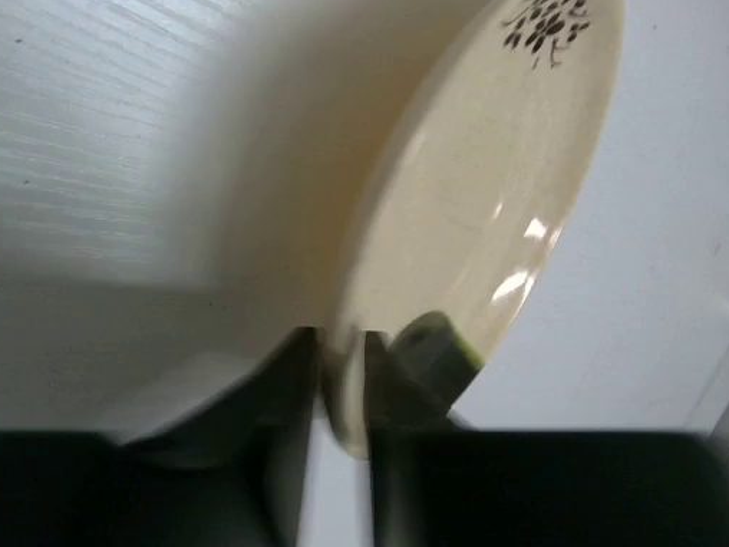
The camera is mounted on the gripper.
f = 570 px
Input: What's the spatial distance between the surface at x=138, y=46 and the surface at x=662, y=260? No need to be exact.
Output: 35 centimeters
Input: Given the surface at x=471, y=239 and the surface at x=475, y=385, return the one closer to the camera.
Output: the surface at x=471, y=239
Input: What is the depth value of the surface at x=662, y=260? No need to be exact.
Output: 36 centimeters
Input: Which one is closer to the lens, the surface at x=138, y=46 or the surface at x=337, y=214, in this image?
Output: the surface at x=138, y=46
Input: Need to know how much deeper the surface at x=467, y=207 is than the surface at x=122, y=170. No need to be exact.
Output: 7 centimeters
Input: In the actual world, the surface at x=467, y=207 is how far from the surface at x=337, y=214? No need to be exact.
Output: 5 centimeters
Input: Calculate the distance from the surface at x=475, y=385 to the surface at x=122, y=170. No need to be exact.
Output: 19 centimeters
